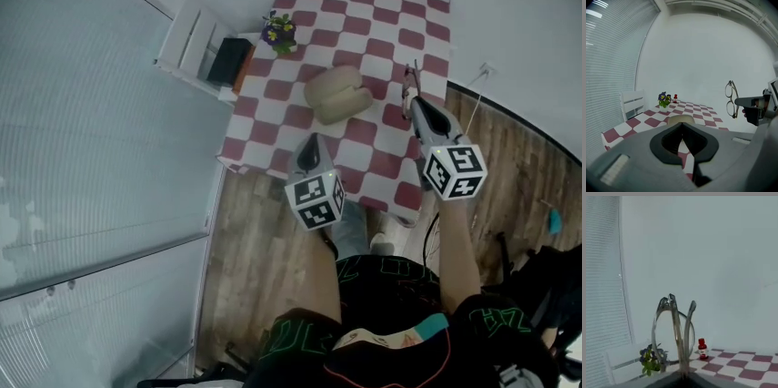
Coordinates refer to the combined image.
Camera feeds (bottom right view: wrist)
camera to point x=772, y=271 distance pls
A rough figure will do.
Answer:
approximately 516 mm
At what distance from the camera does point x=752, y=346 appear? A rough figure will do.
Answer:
approximately 566 mm
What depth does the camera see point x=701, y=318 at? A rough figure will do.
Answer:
approximately 786 mm
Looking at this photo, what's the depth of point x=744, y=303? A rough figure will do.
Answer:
approximately 606 mm
